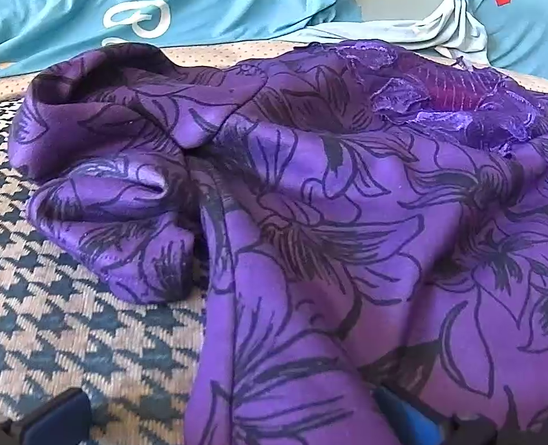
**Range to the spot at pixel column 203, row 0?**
16.8 inches

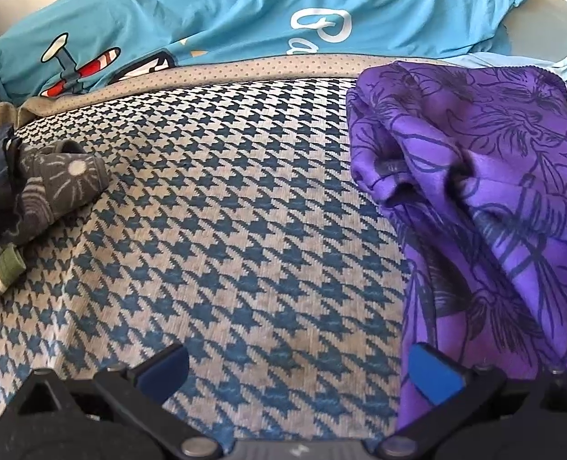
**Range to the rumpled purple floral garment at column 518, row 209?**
5.7 inches

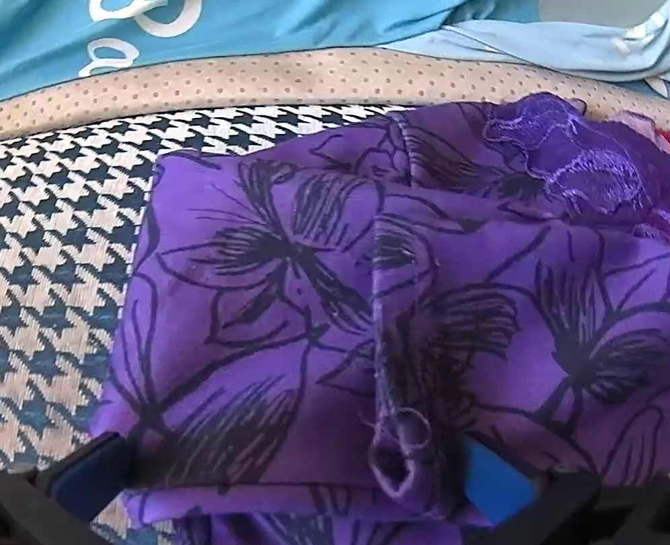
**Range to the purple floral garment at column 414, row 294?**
5.8 inches

